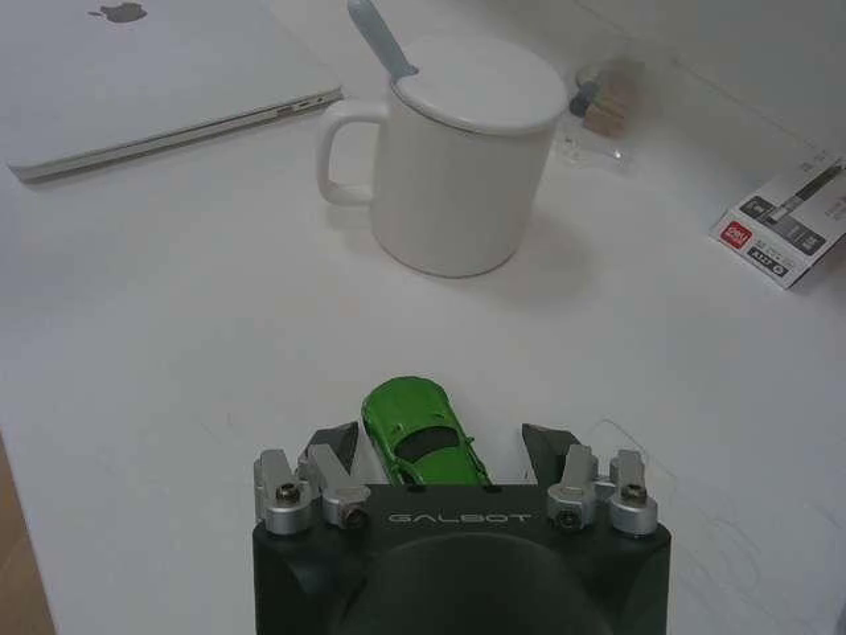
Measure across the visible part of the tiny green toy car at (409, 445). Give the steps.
True span ~ 3.4 cm
Opposite edges: (382, 459), (457, 423)
Apparent span = sqrt((457 - 382)**2 + (459 - 423)**2) = 83 px
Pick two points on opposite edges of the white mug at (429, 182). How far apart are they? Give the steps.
True span ~ 11.2 cm
Opposite edges: (317, 163), (532, 200)
Apparent span = sqrt((532 - 317)**2 + (200 - 163)**2) = 218 px
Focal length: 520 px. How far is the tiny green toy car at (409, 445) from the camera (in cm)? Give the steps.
Depth = focal length * true span / apparent span = 520 * 3.4 / 83 = 21.3 cm
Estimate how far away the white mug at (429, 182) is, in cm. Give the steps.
Depth = focal length * true span / apparent span = 520 * 11.2 / 218 = 26.7 cm
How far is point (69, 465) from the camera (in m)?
0.20
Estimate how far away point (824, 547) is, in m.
0.22
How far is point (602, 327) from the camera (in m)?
0.28
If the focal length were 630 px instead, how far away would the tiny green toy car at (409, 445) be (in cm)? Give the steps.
Depth = focal length * true span / apparent span = 630 * 3.4 / 83 = 25.8 cm
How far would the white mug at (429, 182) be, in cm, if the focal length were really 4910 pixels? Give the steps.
Depth = focal length * true span / apparent span = 4910 * 11.2 / 218 = 252.3 cm
